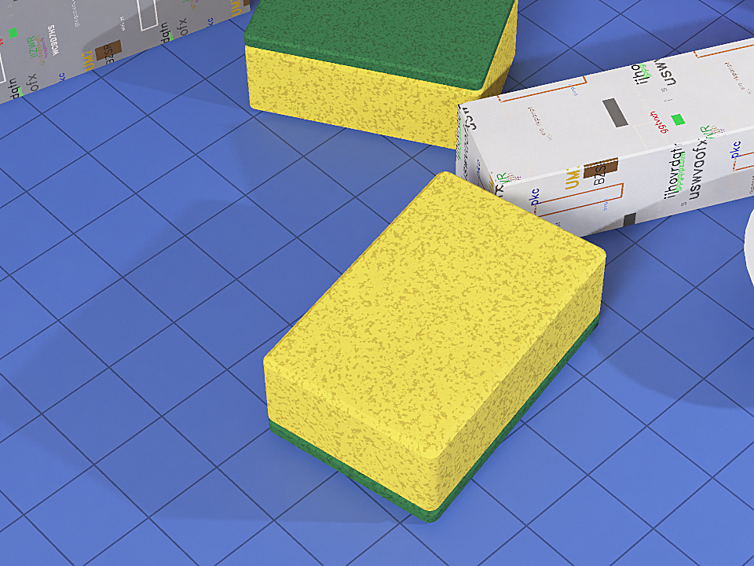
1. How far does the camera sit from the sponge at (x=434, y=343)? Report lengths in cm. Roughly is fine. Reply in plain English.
It's about 66 cm away.
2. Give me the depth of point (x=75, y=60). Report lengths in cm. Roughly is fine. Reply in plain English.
I'd estimate 80 cm.
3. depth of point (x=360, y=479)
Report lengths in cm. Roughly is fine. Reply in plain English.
The depth is 67 cm.
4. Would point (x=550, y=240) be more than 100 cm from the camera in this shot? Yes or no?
no
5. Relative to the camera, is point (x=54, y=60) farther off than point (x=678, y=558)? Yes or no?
yes
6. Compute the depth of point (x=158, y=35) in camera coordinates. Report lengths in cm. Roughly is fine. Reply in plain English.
81 cm or so.
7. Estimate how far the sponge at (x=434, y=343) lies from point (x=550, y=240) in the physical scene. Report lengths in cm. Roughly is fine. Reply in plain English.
Approximately 6 cm.
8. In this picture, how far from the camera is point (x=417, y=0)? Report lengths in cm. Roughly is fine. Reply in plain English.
It's roughly 77 cm from the lens.
